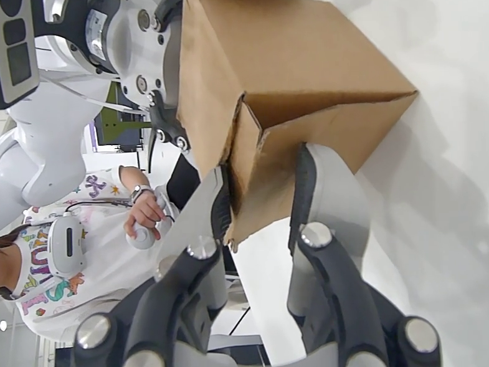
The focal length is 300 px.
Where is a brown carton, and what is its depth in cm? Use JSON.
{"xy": [275, 74], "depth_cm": 10.6}
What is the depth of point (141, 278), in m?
0.755
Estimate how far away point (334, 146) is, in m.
0.128
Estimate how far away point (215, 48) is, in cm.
11.4
